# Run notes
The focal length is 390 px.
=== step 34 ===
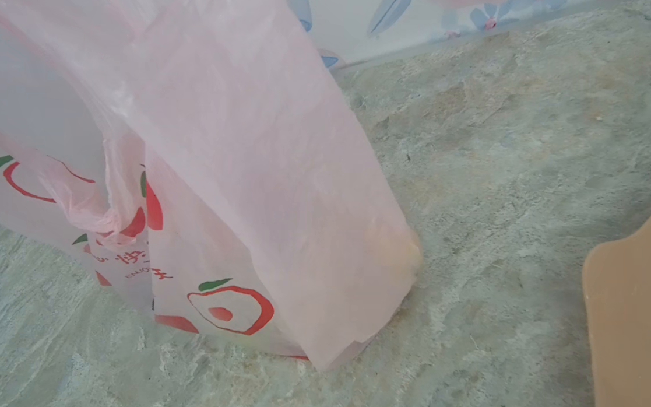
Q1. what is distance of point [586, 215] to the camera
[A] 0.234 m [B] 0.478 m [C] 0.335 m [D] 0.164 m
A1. [C]

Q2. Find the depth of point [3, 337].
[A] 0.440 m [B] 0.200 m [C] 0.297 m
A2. [A]

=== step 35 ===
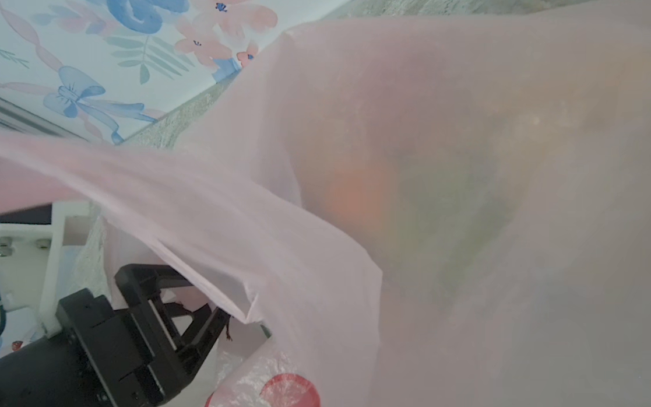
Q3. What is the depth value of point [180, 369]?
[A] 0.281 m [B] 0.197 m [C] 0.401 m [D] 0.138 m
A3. [B]

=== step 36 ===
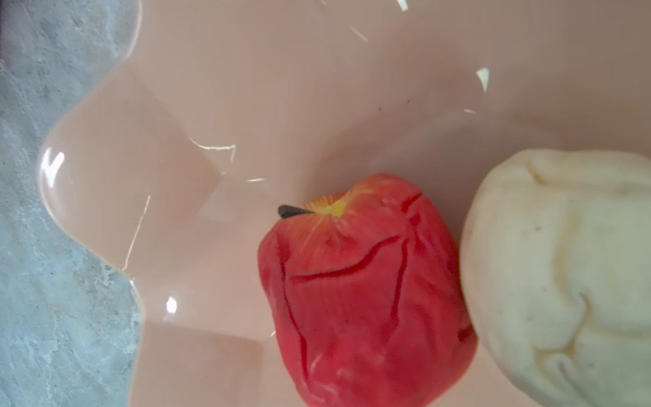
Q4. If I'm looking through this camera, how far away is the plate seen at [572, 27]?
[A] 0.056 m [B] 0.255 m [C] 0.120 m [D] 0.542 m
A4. [C]

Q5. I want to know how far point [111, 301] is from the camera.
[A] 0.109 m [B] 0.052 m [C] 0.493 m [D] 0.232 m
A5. [D]

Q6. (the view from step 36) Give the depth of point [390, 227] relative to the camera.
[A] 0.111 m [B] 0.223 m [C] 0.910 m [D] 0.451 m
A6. [A]

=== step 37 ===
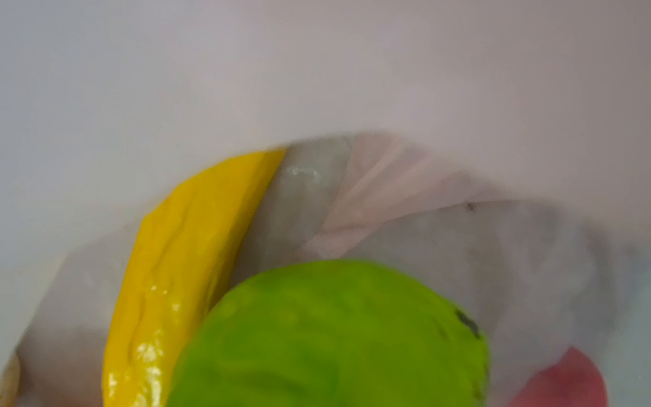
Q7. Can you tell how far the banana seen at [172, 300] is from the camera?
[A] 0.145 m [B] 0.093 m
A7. [B]

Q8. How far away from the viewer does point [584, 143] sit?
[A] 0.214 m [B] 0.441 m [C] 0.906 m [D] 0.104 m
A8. [D]

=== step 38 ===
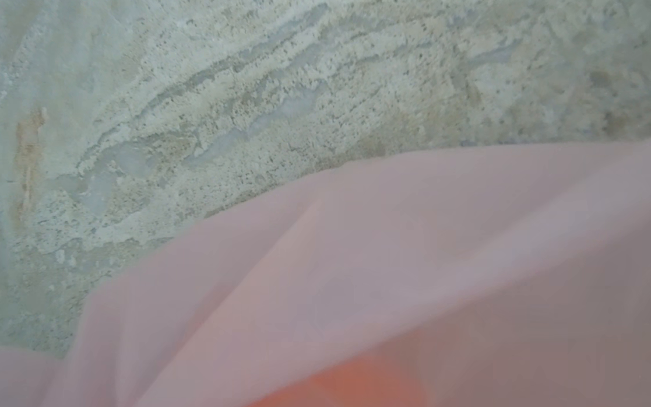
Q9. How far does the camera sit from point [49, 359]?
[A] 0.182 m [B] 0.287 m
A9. [A]

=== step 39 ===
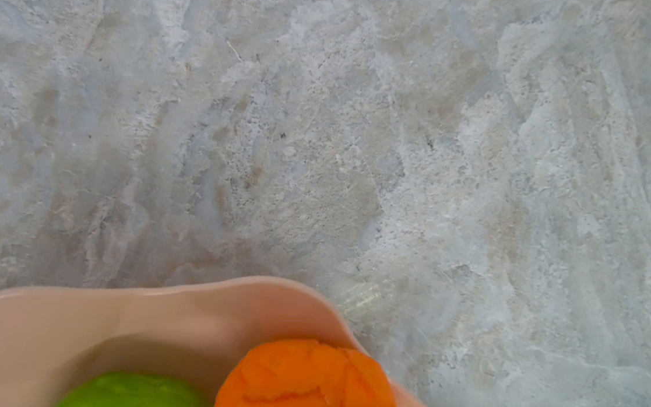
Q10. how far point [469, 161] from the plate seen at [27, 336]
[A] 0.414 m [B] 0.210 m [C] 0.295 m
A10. [B]

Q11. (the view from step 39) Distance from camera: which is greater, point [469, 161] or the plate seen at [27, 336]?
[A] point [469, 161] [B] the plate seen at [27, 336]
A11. [A]

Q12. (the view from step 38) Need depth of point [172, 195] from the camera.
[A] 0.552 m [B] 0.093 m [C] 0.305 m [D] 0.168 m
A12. [D]

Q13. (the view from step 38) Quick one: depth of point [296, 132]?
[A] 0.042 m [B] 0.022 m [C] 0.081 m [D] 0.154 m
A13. [D]

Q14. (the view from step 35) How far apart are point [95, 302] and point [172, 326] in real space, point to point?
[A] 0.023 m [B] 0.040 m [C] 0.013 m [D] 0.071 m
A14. [B]

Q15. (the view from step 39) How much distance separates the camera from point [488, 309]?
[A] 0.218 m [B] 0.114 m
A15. [A]

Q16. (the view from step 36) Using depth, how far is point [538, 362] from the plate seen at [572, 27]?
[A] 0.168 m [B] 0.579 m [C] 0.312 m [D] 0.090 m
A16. [D]

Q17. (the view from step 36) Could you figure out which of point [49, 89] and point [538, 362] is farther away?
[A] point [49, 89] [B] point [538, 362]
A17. [A]

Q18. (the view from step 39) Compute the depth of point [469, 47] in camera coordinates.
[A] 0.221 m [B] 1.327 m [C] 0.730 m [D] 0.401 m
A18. [A]

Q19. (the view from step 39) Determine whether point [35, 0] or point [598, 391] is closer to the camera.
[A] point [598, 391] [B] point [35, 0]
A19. [B]

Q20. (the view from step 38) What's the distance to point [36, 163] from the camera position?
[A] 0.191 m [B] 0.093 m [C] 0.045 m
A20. [A]

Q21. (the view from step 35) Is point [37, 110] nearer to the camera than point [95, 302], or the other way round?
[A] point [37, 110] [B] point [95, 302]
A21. [B]

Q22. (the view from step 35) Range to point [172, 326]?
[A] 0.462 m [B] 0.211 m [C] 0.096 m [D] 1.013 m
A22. [B]

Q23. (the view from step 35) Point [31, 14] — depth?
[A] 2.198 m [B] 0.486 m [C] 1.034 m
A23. [B]

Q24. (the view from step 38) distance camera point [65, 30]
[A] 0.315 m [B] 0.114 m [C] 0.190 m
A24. [C]

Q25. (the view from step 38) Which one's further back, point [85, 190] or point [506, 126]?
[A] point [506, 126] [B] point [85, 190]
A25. [B]

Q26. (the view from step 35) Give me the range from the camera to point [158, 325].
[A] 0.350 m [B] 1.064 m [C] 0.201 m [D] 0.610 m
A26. [C]

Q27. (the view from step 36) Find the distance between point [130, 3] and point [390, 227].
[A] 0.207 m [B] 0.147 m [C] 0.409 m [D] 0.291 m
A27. [B]

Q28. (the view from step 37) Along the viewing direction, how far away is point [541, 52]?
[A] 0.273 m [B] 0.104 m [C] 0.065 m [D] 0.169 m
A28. [B]

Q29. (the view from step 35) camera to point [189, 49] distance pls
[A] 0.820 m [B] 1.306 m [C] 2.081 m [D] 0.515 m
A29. [D]

